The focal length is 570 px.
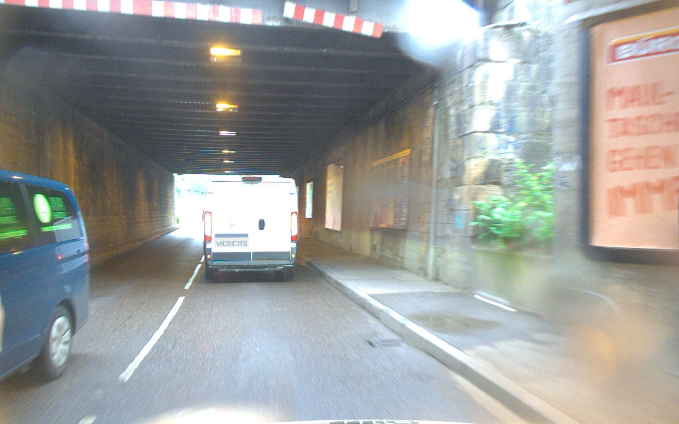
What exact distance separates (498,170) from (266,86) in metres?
6.96

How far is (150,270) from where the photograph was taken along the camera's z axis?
15.8m

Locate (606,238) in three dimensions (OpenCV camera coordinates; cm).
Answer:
(309, 34, 675)

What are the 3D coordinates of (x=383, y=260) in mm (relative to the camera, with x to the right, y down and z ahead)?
(1034, 1366, 15565)

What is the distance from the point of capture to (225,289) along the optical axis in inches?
461

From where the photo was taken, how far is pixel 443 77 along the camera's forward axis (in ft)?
37.9

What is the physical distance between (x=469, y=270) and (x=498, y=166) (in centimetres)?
179

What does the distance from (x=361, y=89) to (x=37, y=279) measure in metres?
11.4

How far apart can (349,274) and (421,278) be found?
5.60 ft

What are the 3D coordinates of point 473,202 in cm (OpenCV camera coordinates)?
(223, -10, 993)

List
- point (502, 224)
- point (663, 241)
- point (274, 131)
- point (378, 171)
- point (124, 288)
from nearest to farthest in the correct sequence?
point (663, 241) → point (502, 224) → point (124, 288) → point (378, 171) → point (274, 131)

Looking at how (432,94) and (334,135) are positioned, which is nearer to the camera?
(432,94)

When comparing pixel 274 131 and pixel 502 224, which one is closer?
pixel 502 224

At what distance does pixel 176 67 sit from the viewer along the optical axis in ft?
41.7

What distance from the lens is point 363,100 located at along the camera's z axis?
16.6 m

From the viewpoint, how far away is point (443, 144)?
37.6ft

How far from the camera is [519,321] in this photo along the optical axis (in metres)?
7.41

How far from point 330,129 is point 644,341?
1719 centimetres

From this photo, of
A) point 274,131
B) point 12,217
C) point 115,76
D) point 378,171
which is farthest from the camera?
point 274,131

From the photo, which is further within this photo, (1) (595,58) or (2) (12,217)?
(1) (595,58)

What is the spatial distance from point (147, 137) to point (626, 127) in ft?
73.6

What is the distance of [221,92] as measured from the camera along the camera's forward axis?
1580 cm

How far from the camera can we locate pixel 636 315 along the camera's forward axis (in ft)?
21.5
